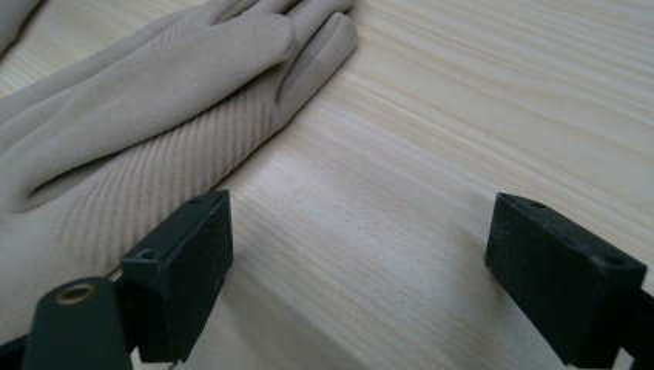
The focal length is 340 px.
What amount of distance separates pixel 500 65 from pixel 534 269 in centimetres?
10.5

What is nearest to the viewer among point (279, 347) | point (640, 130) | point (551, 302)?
point (551, 302)

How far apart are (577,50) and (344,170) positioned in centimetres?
12.1

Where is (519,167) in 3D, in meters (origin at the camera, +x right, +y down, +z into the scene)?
(0.069, -0.006, 0.120)

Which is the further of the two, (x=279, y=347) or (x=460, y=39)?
(x=460, y=39)

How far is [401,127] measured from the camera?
0.425 ft

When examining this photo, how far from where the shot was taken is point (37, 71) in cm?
14.3

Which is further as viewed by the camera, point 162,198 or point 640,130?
point 640,130

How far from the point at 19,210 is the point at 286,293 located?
0.302ft

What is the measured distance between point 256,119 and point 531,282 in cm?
10.0

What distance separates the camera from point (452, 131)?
128 mm

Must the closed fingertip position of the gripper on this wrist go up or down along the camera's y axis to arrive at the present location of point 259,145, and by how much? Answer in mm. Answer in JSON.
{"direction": "up", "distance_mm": 21}

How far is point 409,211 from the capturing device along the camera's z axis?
11.3 cm

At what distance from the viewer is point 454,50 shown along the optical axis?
0.149 metres

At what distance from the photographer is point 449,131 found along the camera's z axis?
0.128m

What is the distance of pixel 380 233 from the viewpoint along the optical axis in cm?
11.0

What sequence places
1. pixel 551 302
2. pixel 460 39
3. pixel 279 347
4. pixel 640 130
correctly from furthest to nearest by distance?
pixel 460 39, pixel 640 130, pixel 279 347, pixel 551 302

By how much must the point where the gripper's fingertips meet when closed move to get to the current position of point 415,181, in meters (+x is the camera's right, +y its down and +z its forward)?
(0.023, -0.008, 0.006)

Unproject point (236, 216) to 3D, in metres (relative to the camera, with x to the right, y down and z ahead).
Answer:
(-0.031, 0.011, 0.115)

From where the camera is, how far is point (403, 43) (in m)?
0.152

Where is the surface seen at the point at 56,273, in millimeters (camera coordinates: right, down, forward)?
(-76, 25, 94)

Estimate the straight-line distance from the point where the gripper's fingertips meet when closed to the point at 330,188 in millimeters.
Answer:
11

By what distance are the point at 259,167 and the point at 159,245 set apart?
62 mm

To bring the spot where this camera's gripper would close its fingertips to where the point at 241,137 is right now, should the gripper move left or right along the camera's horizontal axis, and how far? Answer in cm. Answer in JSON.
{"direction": "left", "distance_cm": 4.0}

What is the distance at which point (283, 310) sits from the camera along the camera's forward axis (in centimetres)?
10.0

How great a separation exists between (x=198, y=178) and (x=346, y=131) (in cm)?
5.6

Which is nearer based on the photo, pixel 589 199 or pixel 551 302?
pixel 551 302
